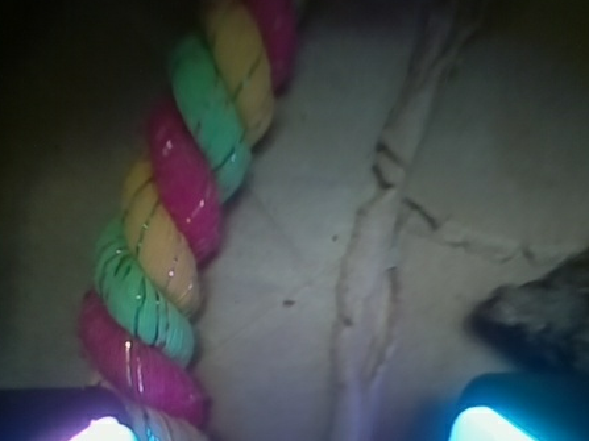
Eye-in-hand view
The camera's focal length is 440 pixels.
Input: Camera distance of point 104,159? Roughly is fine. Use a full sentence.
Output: Point 104,159 sits 10 centimeters from the camera.
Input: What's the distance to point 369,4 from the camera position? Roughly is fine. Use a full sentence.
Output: The estimated depth of point 369,4 from the camera is 11 centimeters.
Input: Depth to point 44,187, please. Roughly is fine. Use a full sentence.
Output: From where the picture was taken, point 44,187 is about 10 centimeters away.
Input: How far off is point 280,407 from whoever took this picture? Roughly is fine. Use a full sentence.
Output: The range from the camera to point 280,407 is 9 centimeters.
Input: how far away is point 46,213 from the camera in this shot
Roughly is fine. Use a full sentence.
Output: From where the picture was taken, point 46,213 is about 10 centimeters away.
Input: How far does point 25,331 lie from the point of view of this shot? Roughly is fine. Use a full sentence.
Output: Point 25,331 appears at a camera distance of 9 centimeters.
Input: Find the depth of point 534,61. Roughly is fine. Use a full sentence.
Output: The depth of point 534,61 is 10 centimeters.
